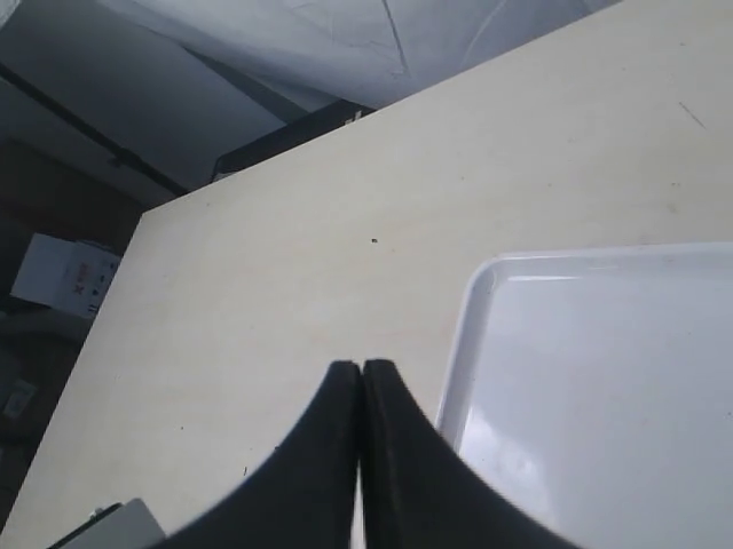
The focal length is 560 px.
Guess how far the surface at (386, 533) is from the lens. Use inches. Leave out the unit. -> 2.5
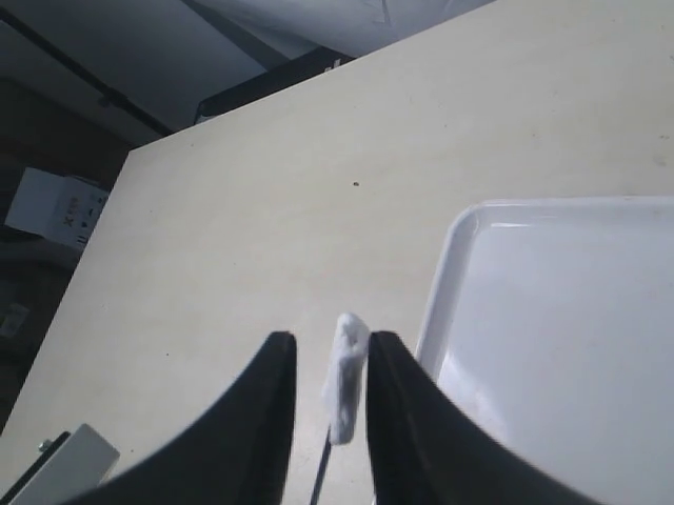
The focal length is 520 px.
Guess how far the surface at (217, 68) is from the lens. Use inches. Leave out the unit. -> 52.8
